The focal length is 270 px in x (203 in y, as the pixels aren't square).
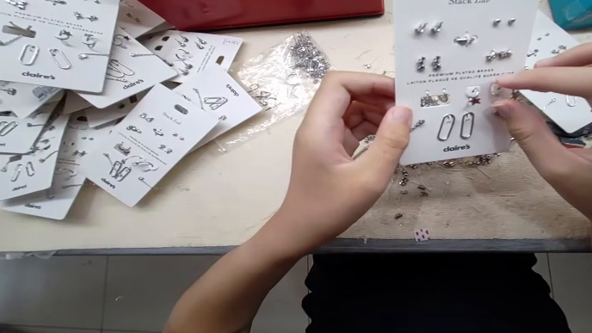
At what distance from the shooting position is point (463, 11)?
98mm

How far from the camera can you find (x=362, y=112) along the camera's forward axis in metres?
0.16

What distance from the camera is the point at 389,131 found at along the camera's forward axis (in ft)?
0.41

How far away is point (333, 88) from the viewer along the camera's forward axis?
0.414ft

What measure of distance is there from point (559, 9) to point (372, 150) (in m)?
0.25

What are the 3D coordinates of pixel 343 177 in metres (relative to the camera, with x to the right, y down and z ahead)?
(0.023, 0.007, 0.132)

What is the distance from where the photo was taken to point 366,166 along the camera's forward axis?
0.13 m

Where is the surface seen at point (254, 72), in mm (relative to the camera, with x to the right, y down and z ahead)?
(-38, -119, 263)

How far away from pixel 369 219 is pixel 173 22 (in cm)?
31.3

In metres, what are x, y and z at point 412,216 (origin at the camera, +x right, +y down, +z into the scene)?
(0.099, 0.057, 0.222)

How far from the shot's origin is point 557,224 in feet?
0.60

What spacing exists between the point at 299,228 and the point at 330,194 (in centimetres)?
3.5

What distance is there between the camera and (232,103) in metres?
0.26

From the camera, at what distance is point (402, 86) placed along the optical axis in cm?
12.3

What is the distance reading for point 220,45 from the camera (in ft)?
0.88
